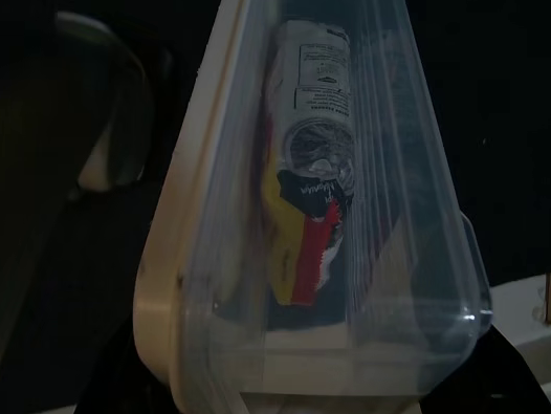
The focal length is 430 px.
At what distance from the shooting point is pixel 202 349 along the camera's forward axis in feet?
0.212

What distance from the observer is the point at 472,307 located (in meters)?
0.069

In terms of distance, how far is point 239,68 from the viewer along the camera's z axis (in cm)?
10.4

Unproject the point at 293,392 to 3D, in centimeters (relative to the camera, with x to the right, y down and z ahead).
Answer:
(0.3, 3.5, 8.1)

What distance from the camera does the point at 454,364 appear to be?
7.1 cm

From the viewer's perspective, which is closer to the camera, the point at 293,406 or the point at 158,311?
the point at 158,311

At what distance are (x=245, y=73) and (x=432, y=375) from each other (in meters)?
0.080

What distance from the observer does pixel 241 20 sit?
0.115 m

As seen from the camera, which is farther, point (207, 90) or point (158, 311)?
point (207, 90)

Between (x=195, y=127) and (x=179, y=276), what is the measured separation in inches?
1.42

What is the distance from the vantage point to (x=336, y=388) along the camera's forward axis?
0.261 ft

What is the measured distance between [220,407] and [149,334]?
0.082 ft

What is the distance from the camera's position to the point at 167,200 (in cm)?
7.7

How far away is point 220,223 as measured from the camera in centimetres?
7.7

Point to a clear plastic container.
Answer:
[344, 260]

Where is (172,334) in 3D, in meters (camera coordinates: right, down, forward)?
(-0.015, 0.019, 0.062)

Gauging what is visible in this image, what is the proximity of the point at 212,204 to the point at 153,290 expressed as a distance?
0.020 meters
